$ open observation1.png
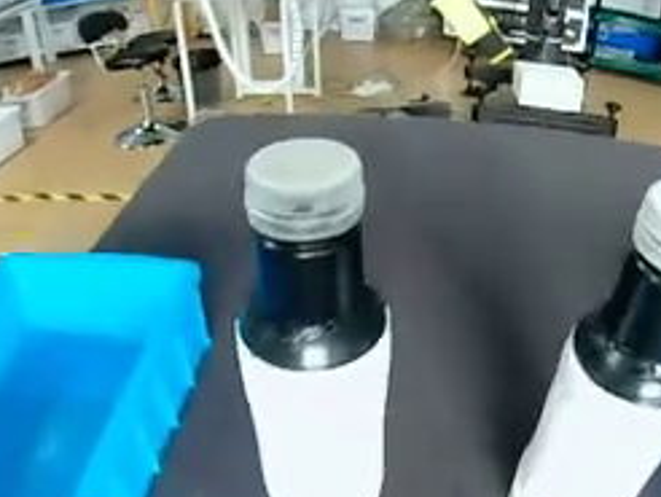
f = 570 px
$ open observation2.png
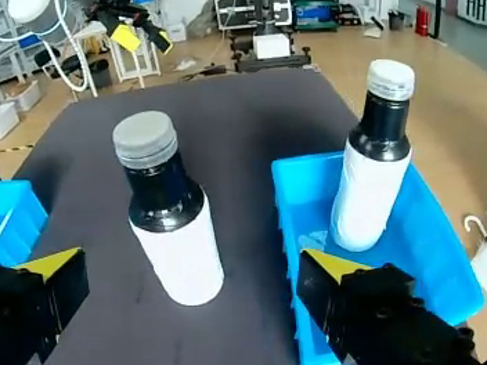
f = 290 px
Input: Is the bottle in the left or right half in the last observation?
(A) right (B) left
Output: (B)
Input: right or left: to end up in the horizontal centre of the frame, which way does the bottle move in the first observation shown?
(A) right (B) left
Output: (B)
